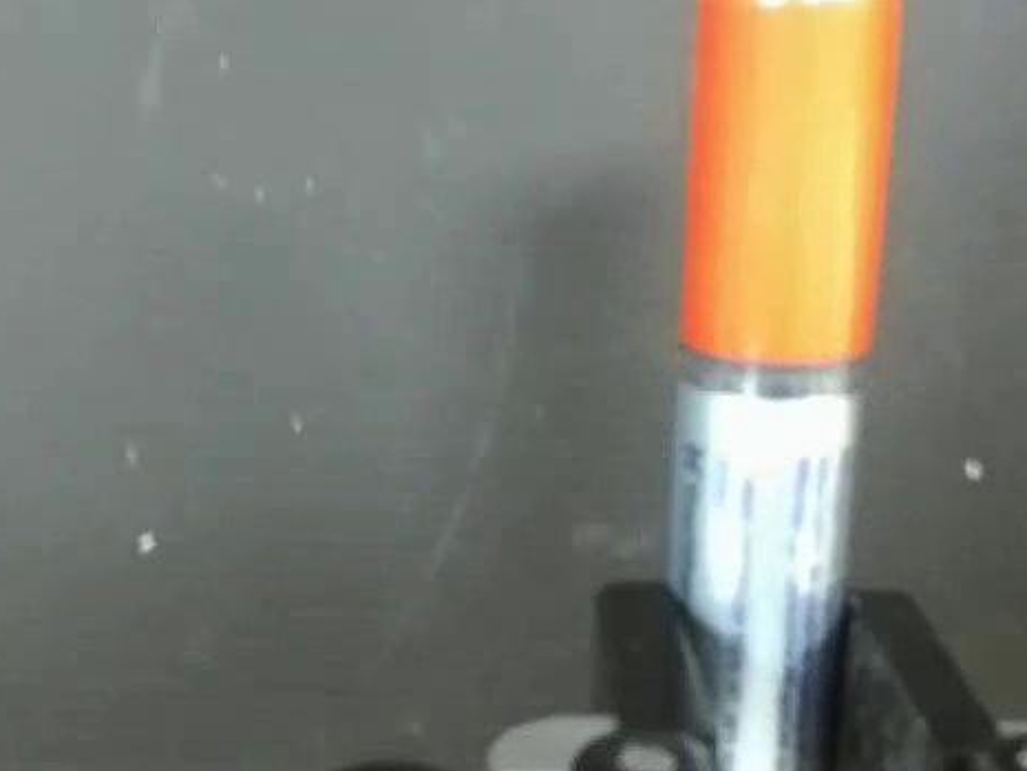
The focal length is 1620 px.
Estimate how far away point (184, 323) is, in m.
0.227
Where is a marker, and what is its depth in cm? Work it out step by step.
Position in the image: (793, 43)
Opposite edges: (677, 408), (858, 419)
Size in pixels = √((858 - 677)² + (419 - 408)²) = 181 px
Actual size ≈ 1.8 cm
Distance from the camera = focal length × actual size / size in pixels = 1620 × 1.8 / 181 = 16.1 cm
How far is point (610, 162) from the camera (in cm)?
22.2
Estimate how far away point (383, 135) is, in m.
0.220
